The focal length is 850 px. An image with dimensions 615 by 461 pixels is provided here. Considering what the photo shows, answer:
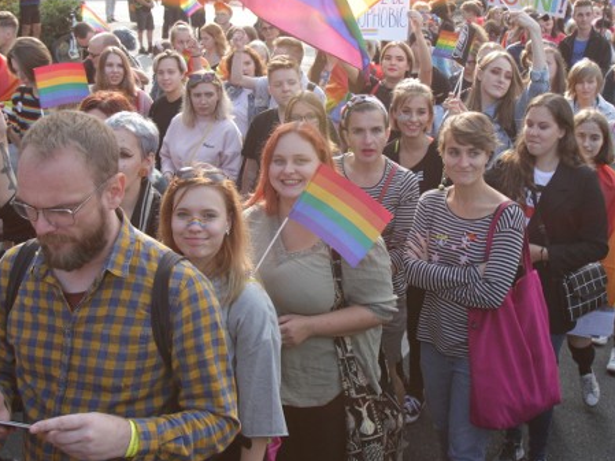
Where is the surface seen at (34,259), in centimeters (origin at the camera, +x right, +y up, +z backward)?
(-72, -8, -227)

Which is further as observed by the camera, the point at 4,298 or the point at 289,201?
the point at 289,201

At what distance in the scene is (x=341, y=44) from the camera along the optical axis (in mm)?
3770

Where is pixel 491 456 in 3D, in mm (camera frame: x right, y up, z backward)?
(981, -1204, -4568)

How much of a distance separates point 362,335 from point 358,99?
148 centimetres

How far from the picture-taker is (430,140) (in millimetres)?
5039

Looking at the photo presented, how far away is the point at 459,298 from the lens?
3.58 metres

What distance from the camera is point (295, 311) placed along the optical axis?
3.22 m

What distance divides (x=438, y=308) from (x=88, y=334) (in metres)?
1.96

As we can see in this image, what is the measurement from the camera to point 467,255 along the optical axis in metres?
3.65

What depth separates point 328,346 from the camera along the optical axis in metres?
3.25

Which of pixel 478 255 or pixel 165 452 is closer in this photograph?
pixel 165 452

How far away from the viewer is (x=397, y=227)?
4.29 m

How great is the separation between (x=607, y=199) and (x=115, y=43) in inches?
166

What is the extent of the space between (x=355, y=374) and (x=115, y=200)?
1463 millimetres

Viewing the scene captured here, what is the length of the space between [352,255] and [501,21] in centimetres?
1079

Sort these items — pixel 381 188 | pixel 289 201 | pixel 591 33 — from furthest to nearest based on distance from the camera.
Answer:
1. pixel 591 33
2. pixel 381 188
3. pixel 289 201

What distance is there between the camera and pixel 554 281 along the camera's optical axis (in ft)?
13.8

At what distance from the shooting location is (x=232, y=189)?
2.89 m

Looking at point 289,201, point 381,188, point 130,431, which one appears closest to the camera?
point 130,431

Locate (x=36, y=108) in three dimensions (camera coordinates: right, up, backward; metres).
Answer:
(-1.96, 0.88, -6.14)

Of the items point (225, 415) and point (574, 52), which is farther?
point (574, 52)

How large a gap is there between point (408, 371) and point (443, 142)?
2148mm
